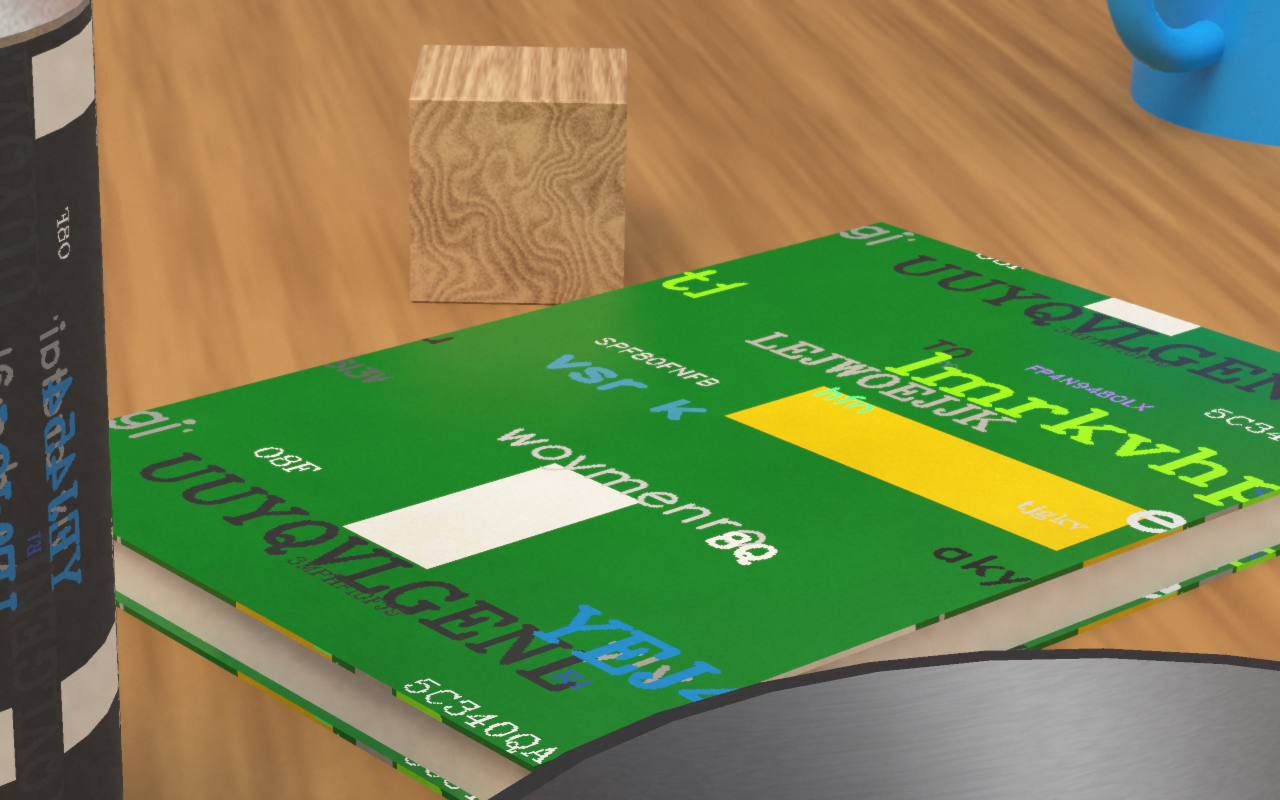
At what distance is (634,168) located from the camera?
69.7 cm

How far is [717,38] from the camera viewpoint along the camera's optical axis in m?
0.81

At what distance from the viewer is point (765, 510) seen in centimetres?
48.2

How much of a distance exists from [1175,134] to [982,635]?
30.0 centimetres

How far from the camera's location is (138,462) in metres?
0.49

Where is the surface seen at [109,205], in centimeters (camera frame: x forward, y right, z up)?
(66.3, -11.0, 4.0)

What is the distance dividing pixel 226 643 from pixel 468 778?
2.18 inches

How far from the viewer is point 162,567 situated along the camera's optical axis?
1.522 ft

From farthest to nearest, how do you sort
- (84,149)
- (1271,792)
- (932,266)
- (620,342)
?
(932,266) → (620,342) → (1271,792) → (84,149)

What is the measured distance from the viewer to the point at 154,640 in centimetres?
46.2

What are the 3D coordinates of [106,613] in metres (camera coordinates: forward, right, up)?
(0.350, -0.059, -0.023)

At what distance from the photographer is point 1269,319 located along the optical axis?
609mm

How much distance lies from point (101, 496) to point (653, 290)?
0.804 feet

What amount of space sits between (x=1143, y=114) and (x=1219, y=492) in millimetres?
270

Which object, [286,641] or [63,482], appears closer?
[63,482]

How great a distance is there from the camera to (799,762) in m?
0.39

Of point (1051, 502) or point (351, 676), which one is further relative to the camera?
point (1051, 502)
